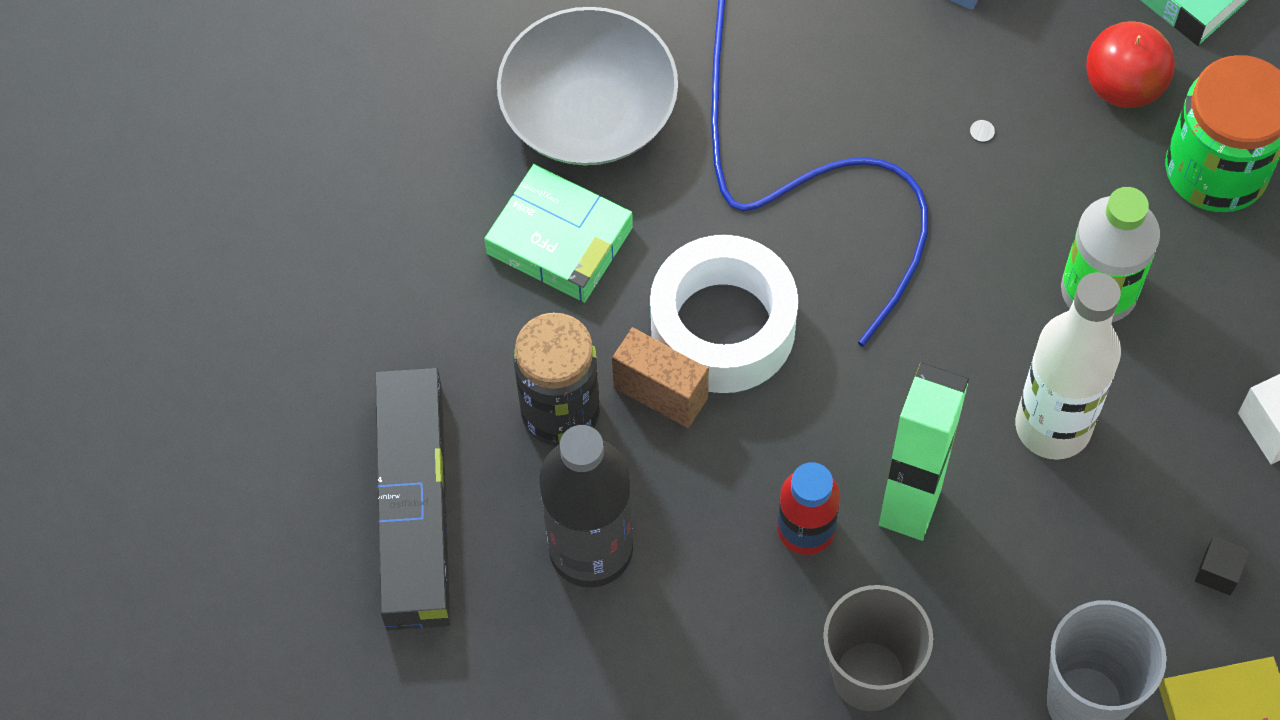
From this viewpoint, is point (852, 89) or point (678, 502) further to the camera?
point (852, 89)

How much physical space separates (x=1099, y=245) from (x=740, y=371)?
0.946 ft

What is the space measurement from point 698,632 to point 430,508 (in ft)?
0.728

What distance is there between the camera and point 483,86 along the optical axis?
2093 millimetres

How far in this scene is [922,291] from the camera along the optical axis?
200.7cm

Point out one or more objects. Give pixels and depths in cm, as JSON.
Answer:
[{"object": "jar", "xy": [1227, 135], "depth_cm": 193.2}]

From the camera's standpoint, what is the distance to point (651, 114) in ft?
6.765

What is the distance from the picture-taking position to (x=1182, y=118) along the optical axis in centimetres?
197.7

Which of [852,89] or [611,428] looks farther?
[852,89]

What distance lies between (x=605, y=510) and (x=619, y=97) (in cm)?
44.4

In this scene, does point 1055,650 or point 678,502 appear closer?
point 1055,650

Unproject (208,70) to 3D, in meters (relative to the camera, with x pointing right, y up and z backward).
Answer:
(-0.361, 0.242, -2.104)

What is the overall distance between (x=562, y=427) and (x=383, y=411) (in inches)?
5.44

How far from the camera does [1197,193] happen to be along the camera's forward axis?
2013mm

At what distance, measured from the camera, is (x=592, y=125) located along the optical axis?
6.795ft

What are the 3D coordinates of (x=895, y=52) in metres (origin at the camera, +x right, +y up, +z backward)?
(0.213, 0.257, -2.101)

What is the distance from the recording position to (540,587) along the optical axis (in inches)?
75.09

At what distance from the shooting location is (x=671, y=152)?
2064 millimetres
